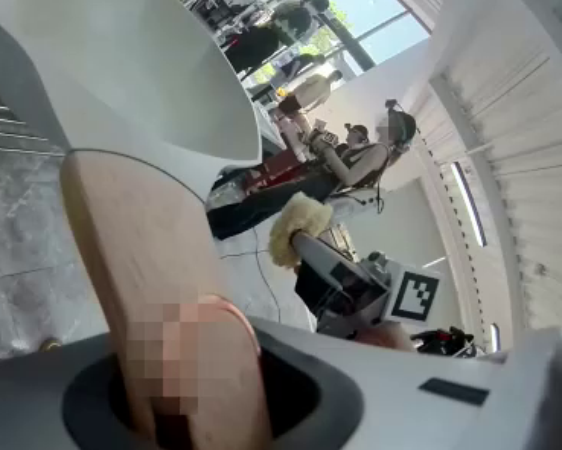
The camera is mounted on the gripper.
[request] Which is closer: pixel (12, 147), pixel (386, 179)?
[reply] Pixel (12, 147).
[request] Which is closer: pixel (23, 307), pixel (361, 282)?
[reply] Pixel (361, 282).
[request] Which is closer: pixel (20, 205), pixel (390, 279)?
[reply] Pixel (390, 279).
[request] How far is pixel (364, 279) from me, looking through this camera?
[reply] 263 millimeters.
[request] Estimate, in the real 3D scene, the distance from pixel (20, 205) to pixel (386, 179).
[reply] 5411 millimeters.
